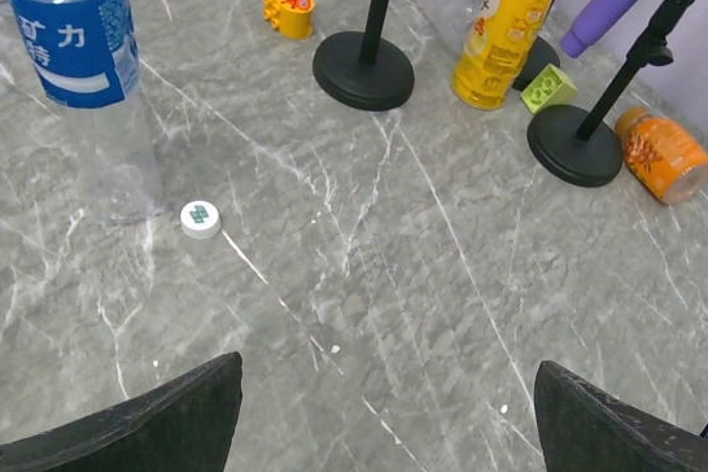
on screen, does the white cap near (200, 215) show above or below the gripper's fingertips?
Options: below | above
above
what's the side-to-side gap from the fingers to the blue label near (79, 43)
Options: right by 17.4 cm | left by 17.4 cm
left by 17.4 cm
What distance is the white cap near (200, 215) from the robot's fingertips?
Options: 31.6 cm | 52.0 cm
31.6 cm
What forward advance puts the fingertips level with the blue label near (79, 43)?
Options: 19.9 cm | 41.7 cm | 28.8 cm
19.9 cm
